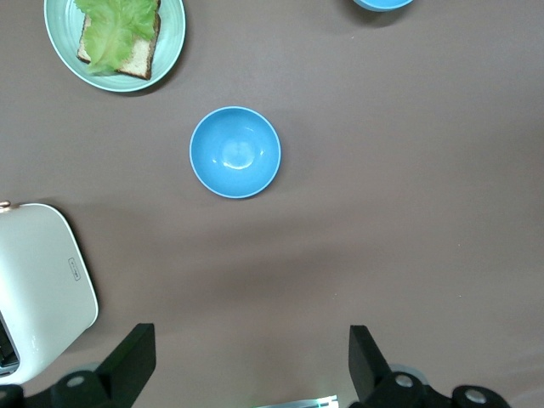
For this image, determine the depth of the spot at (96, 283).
0.574m
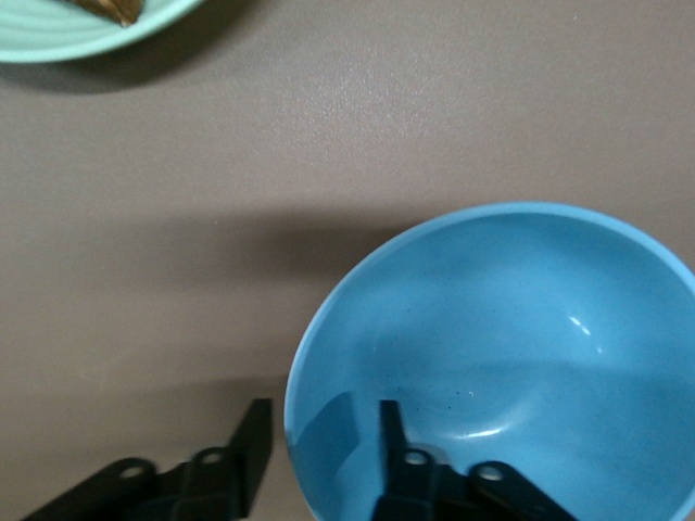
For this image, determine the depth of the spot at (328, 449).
0.146m
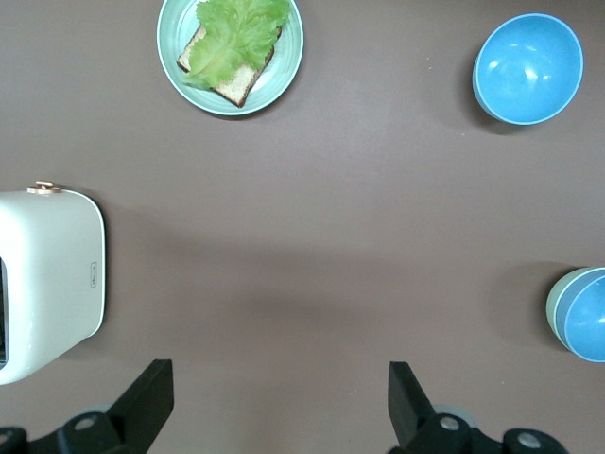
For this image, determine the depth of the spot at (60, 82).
0.530m
